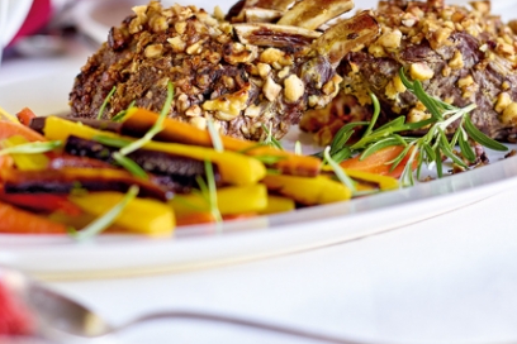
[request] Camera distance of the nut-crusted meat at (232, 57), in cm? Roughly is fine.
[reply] 62
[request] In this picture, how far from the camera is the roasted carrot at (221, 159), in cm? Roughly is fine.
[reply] 56
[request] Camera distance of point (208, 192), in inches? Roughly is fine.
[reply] 22
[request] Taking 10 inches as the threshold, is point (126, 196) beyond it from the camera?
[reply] yes
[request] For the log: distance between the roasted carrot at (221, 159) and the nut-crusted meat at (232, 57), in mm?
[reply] 71
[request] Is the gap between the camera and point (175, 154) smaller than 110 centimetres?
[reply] yes
